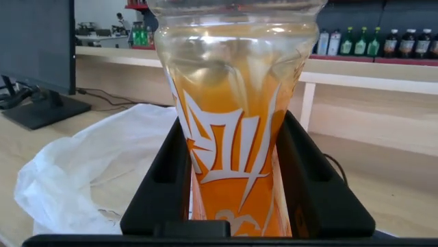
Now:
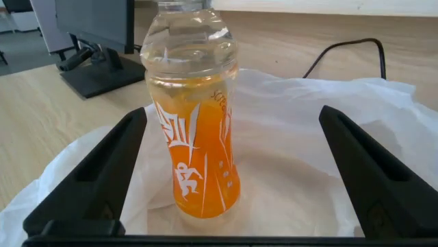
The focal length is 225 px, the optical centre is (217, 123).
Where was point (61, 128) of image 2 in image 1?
[14, 152]
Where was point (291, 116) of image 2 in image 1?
[167, 121]
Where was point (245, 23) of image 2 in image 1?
[155, 68]
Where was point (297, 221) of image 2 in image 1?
hidden
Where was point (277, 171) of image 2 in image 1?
hidden
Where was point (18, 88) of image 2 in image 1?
out of view
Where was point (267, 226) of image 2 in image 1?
hidden
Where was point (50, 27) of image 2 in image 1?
out of view
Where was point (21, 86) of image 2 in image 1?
out of view
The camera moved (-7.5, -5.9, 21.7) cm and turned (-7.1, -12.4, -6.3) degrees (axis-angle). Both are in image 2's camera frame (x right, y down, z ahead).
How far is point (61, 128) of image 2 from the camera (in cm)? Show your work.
Match in image 1: (14, 152)
Lens distortion: small
Without the rotation = (14, 152) rotated by (7.1, 12.4, 6.3) degrees = (89, 105)
Disparity in x = 89 - 61 = 28 px
Pixels from centre = 89 - 217 = -128 px
Depth = (focal length × move right - pixels from centre × move ahead) / disparity = (225 × (-7.5) - (-128) × 21.7) / 28 = (-1687.5 - (-2777.6)) / 28 = 1090.1 / 28 = 38.9 cm
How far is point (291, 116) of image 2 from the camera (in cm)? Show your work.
Match in image 1: (167, 121)
Lens distortion: small
Without the rotation = (167, 121) rotated by (7.1, 12.4, 6.3) degrees = (218, 91)
Disparity in x = 218 - 291 = -73 px
Pixels from centre = 218 - 217 = 1 px
Depth = (focal length × move right - pixels from centre × move ahead) / disparity = (225 × (-7.5) - 1 × 21.7) / (-73) = (-1687.5 - 21.7) / (-73) = -1709.2 / (-73) = 23.4 cm
